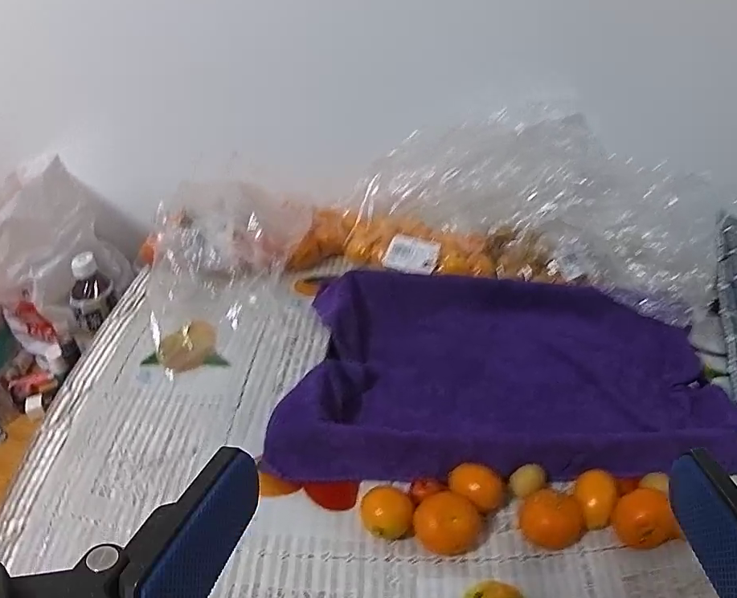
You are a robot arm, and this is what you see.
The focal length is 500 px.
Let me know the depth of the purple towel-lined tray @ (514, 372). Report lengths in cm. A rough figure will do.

41 cm.

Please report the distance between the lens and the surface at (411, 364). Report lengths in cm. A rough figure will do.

42 cm.

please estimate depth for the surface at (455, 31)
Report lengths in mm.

517 mm.

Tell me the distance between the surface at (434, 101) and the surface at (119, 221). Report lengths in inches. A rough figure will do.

19 in.

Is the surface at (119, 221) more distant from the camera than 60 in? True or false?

False.

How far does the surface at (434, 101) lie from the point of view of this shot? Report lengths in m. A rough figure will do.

0.57 m.

